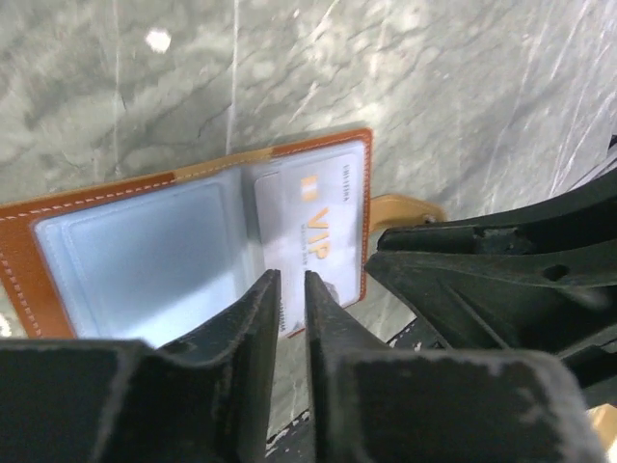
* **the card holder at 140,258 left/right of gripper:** Left
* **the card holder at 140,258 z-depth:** 5.2 inches
